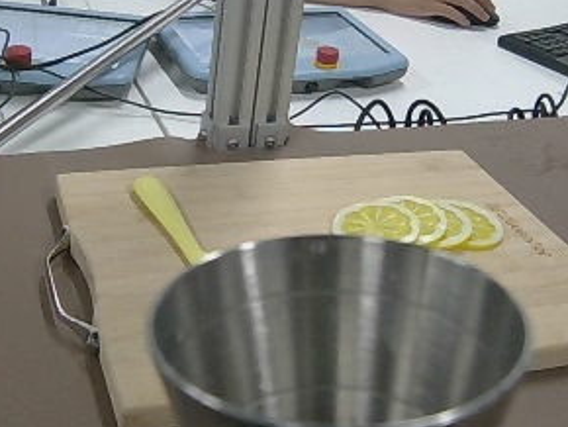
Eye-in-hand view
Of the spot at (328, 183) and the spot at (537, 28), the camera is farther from the spot at (537, 28).
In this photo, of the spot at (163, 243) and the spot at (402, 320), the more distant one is the spot at (163, 243).
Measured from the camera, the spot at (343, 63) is 113.8cm away.
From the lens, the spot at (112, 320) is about 50.2cm away.
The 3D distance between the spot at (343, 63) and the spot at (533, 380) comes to 67.1cm.
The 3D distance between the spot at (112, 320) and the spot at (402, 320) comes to 37.6cm.
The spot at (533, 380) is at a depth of 53.4cm.
